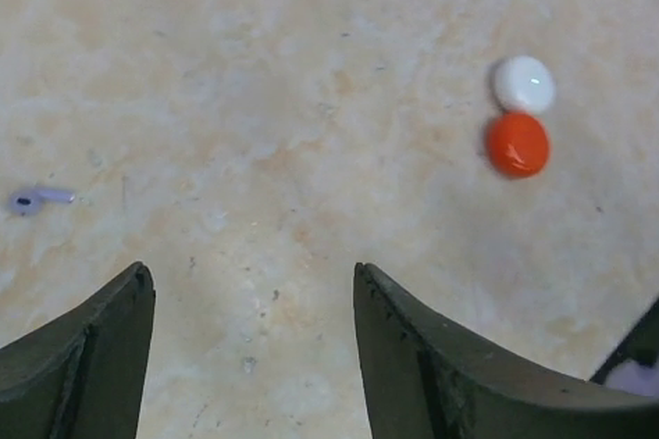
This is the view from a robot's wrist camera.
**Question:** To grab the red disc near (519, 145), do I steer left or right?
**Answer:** right

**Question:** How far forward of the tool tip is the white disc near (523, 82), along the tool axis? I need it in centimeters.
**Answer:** 25.3 cm

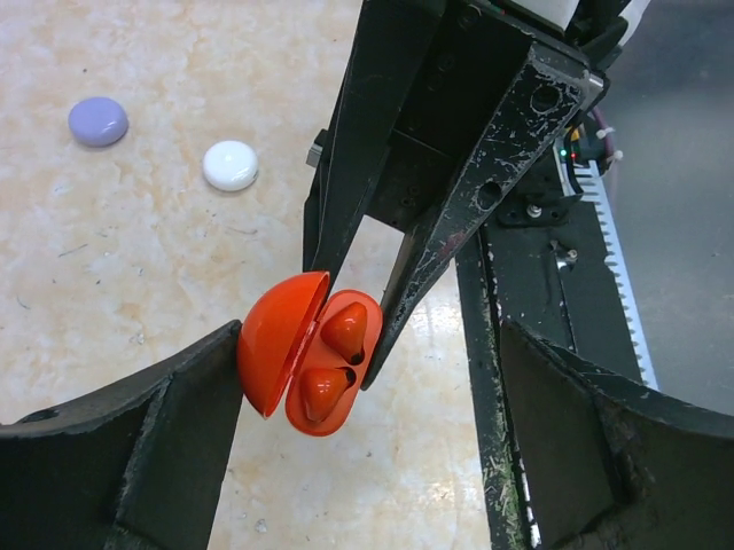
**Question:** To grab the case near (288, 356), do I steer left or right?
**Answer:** left

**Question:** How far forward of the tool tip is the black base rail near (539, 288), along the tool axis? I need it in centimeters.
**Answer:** 16.8 cm

